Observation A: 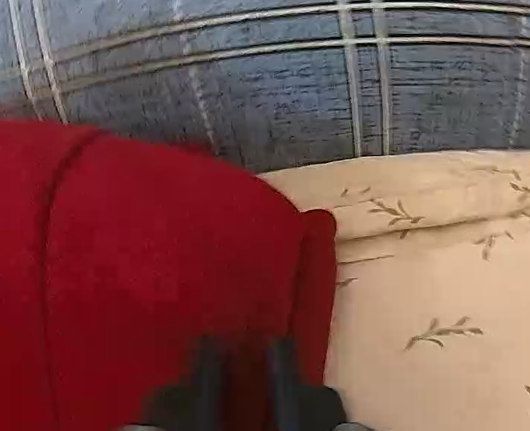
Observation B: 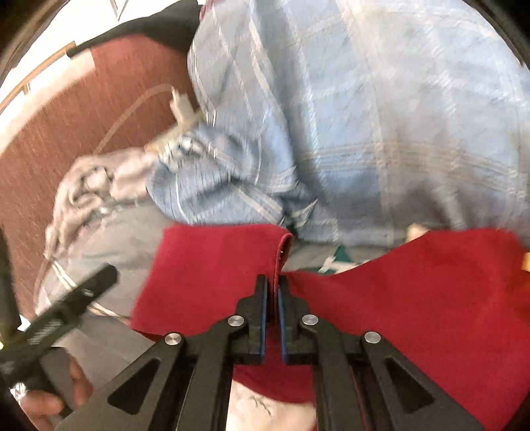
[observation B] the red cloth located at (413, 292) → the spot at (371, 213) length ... 108 millimeters
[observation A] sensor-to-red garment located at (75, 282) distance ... 137 millimeters
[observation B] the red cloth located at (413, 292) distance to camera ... 119 millimeters
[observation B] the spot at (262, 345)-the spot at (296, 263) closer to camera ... The spot at (262, 345)
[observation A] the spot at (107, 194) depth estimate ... 148 millimeters
